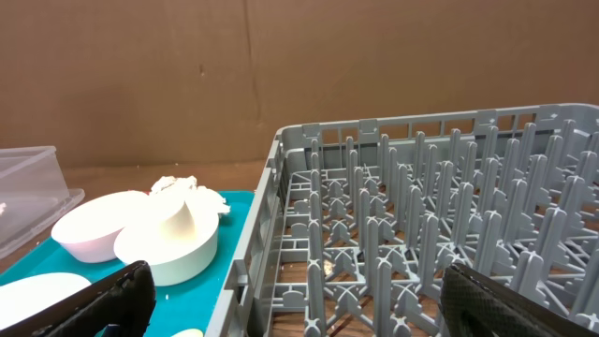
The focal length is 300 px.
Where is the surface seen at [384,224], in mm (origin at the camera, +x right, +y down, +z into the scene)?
(109, 71, 379)

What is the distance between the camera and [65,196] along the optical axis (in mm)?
554

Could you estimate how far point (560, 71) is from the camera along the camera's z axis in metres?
0.520

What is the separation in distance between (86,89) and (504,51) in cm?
81.0

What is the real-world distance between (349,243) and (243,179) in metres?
0.274

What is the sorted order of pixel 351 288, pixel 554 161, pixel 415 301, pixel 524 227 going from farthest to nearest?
pixel 554 161, pixel 524 227, pixel 351 288, pixel 415 301

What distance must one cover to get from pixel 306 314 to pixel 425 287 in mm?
120

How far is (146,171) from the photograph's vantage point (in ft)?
2.190

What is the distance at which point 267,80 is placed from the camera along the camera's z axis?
1.910 feet

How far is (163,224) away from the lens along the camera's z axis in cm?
32.1

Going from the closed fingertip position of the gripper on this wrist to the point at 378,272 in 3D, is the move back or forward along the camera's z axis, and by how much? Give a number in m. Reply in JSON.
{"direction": "forward", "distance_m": 0.139}

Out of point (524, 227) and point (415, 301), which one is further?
point (524, 227)

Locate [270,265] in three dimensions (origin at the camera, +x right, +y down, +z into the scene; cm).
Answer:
(-2.7, 10.4, 32.3)

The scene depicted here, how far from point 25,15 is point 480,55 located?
85.3 cm

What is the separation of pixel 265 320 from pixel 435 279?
0.171 meters

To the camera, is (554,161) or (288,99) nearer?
(554,161)

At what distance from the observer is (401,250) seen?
0.354 meters

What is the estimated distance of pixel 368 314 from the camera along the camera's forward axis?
0.289 metres

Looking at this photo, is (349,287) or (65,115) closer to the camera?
(349,287)

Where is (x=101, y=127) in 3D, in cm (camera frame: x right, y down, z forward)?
(-43.6, -8.8, 67.3)

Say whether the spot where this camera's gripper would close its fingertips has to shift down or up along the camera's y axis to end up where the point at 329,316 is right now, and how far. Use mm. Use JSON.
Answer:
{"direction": "down", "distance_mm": 109}

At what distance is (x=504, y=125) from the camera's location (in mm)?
491

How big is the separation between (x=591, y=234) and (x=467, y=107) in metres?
0.294

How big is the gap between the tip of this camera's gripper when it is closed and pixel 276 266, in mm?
264

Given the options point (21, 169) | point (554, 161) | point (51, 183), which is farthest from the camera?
point (51, 183)

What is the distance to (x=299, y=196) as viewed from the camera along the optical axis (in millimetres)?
487

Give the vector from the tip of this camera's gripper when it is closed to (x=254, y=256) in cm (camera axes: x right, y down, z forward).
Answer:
(-3.8, 4.4, 17.4)
